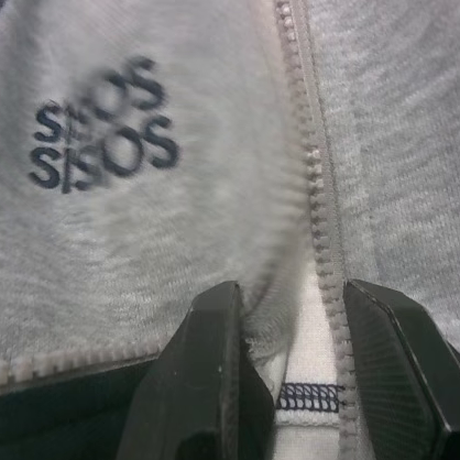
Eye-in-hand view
Operator: Would you say the dark chest logo is wider than 2 centimetres?
Options: No | Yes
Robot: Yes
Operator: Give me the range from the camera to the zipper near (293, 19).
Options: 7.6 centimetres | 10.8 centimetres
Robot: 10.8 centimetres
